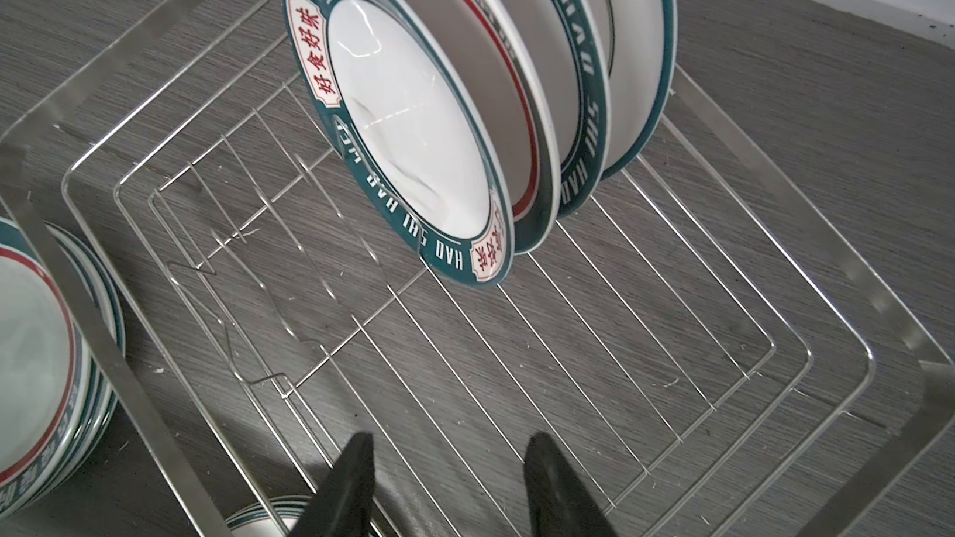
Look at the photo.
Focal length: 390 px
To keep the part of the dish rack located at (682, 338) in the shot while discarding one half, right or left, which half goes?
=> left
Want the dish rack located at (682, 338) farther from the image centre? Push it from which side, left or right?
=> left
